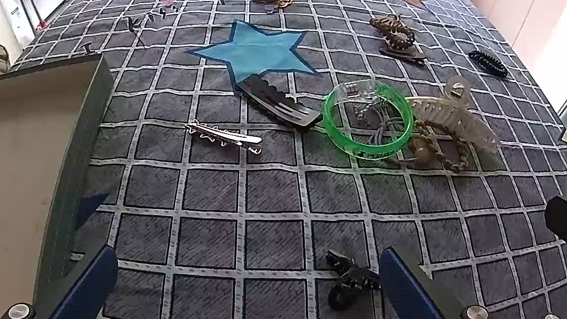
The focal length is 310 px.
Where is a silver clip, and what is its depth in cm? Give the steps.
Position in the image: (210, 132)
Endpoints: (185, 127), (258, 146)
Span in the image = √((258 − 185)² + (146 − 127)²) = 75 px
Actual span ≈ 5.9 cm
Distance = focal length × actual span ÷ span in the image = 310 × 5.9 ÷ 75 = 24.4 cm
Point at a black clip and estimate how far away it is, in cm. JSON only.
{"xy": [357, 279], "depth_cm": 16.0}
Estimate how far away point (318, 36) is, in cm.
33.0
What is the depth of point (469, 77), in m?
0.301
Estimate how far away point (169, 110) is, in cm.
25.6
